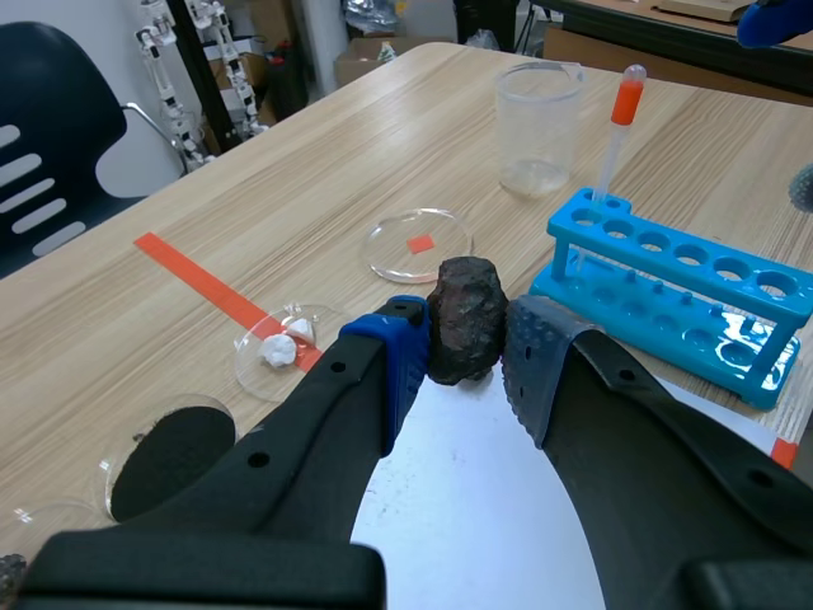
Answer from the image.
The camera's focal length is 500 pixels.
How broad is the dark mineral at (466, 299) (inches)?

0.8 inches

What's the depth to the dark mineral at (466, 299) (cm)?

14.2 centimeters

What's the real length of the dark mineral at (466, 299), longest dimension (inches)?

1.4 inches

